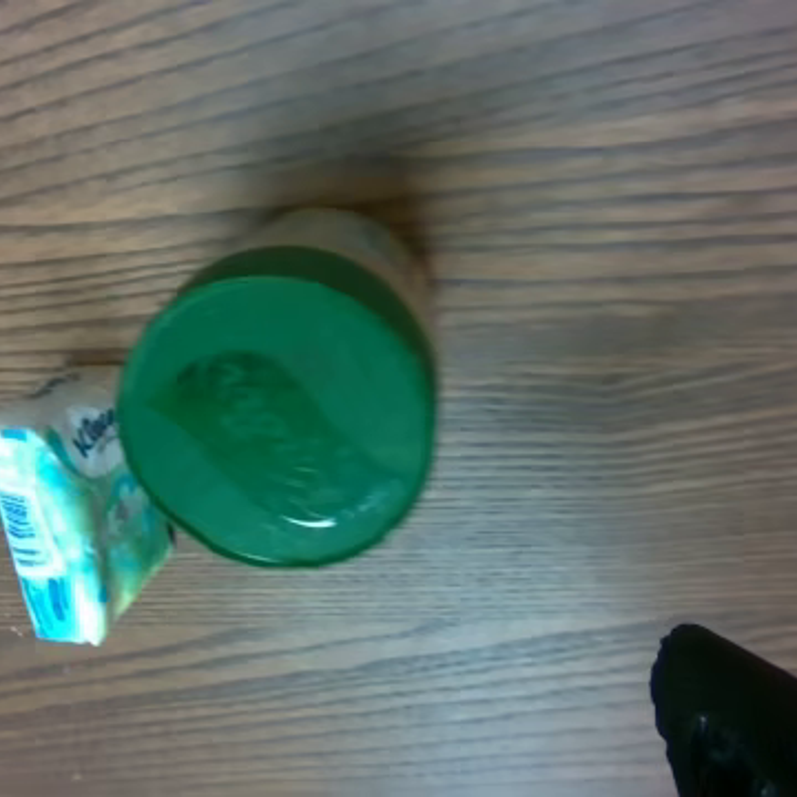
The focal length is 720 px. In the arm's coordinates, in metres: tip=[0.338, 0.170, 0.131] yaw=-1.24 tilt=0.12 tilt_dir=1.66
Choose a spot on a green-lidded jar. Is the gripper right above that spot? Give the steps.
Green-lidded jar: at (277, 401)
Going straight down, the gripper lands at: (345, 462)
Gap right in the image ≈ -0.014 m
Gap up in the image ≈ 0.012 m
Image right, in the arm's axes = (cos(yaw), sin(yaw)) = (cos(-1.24), sin(-1.24)) = (0.325, -0.946)
Image up, in the arm's axes = (-sin(yaw), cos(yaw)) = (0.946, 0.325)
Move = gap right * image right + gap up * image up = -0.014 * (0.325, -0.946) + 0.012 * (0.946, 0.325) = (0.007, 0.017) m
Target = tip + move = (0.338, 0.170) + (0.007, 0.017) = (0.345, 0.187) m
Length of the move = sqrt(0.007^2 + 0.017^2) = 0.018 m
Lined up (within 0.02 m)? 0.018 < 0.02, so yes
